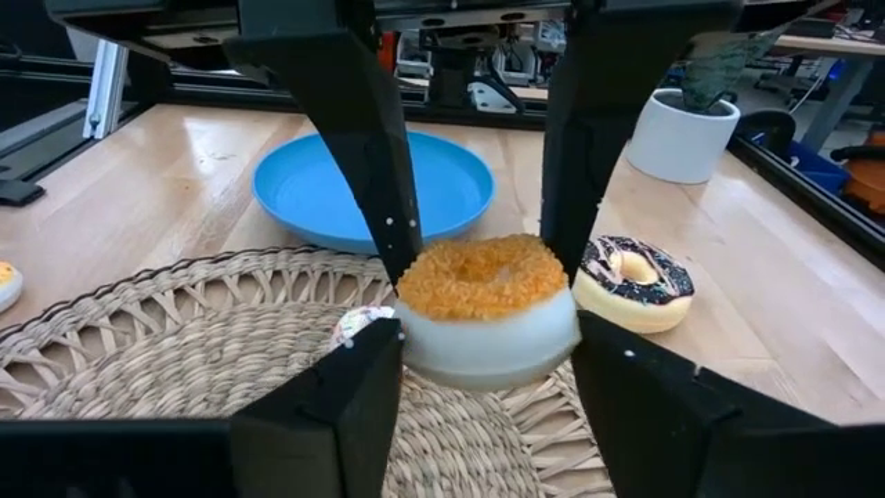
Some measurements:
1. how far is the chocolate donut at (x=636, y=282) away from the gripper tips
21.0cm.
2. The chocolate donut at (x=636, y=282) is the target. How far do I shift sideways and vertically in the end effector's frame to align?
Right by 11.0cm, down by 6.1cm.
